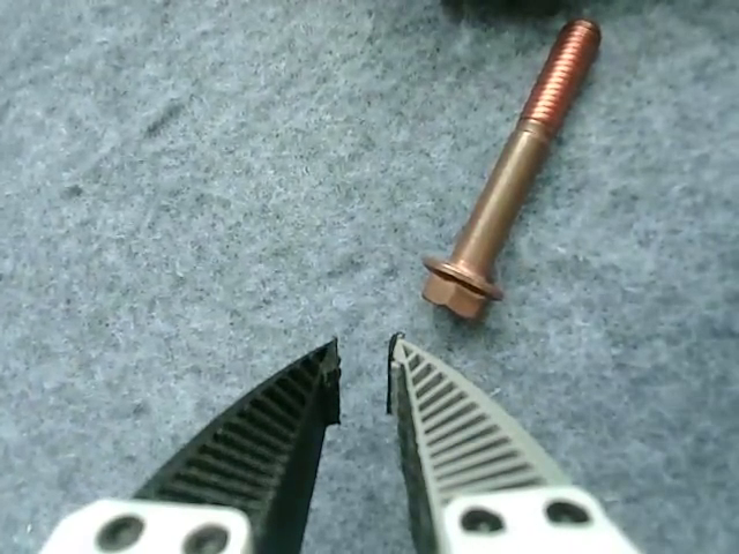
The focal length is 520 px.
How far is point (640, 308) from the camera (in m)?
0.121
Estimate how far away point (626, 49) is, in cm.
12.3
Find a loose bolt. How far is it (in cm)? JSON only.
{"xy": [502, 196], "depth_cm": 12.1}
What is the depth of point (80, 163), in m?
0.167
